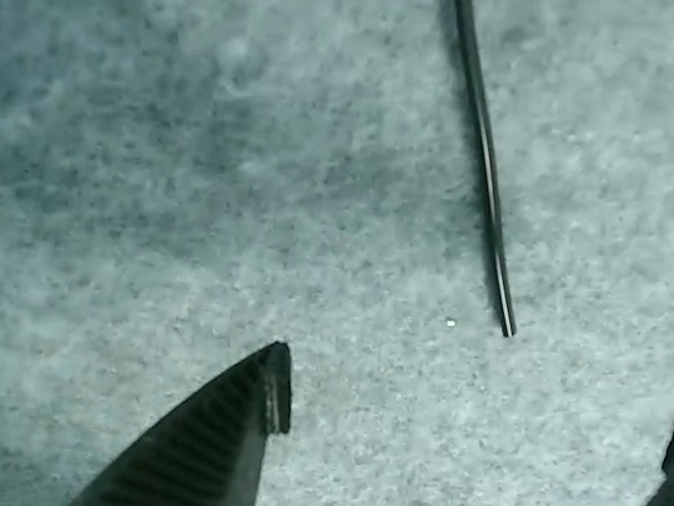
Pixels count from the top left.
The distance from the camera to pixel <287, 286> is 15 cm.
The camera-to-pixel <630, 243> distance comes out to 14 cm.
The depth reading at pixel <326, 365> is 15 cm.
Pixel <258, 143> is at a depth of 13 cm.
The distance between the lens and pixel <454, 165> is 14 cm.
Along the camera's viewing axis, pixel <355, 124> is 13 cm out.
